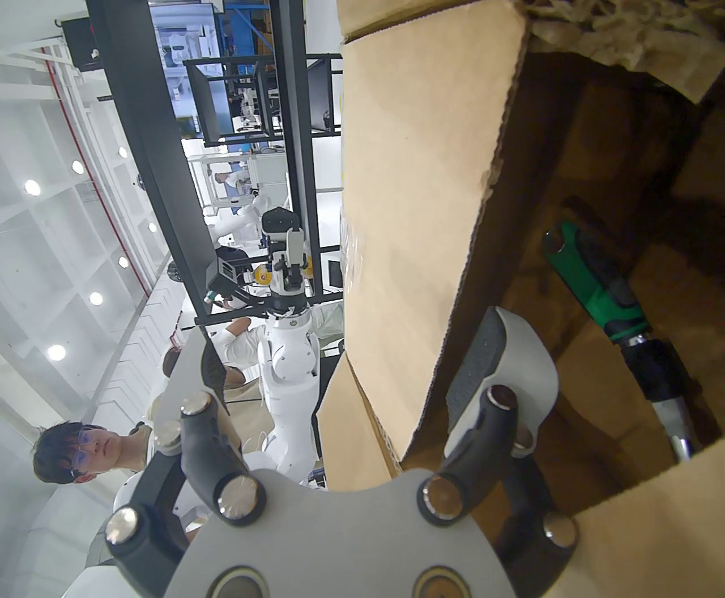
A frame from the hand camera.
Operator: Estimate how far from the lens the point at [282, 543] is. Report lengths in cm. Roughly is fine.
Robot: 5
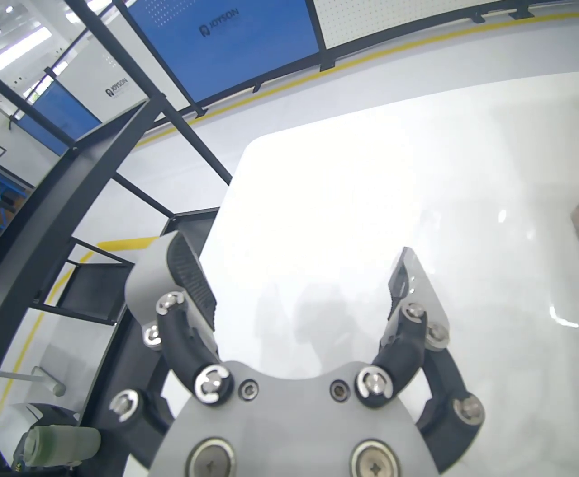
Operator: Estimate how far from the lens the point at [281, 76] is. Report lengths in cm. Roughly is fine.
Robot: 201
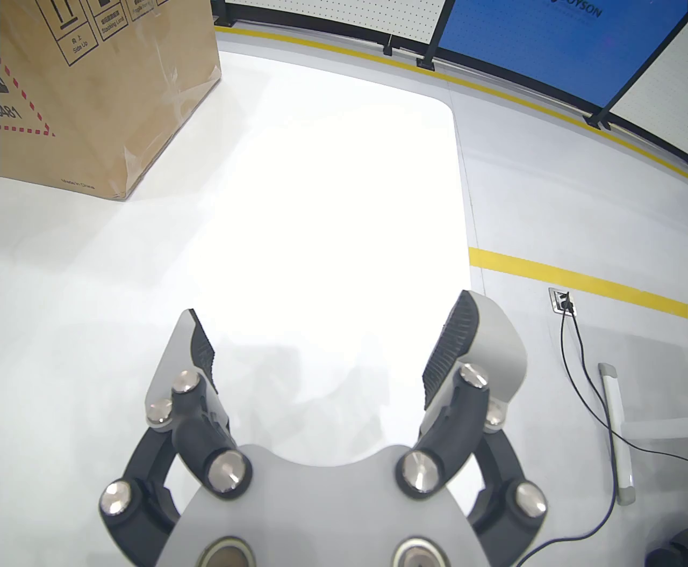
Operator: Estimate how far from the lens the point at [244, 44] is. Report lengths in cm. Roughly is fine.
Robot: 161
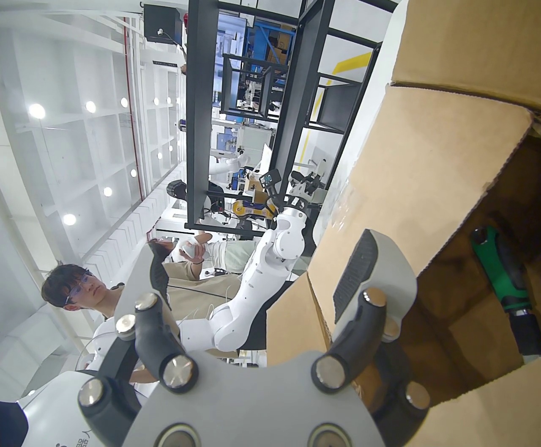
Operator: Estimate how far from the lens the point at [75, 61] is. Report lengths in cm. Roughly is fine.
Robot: 336
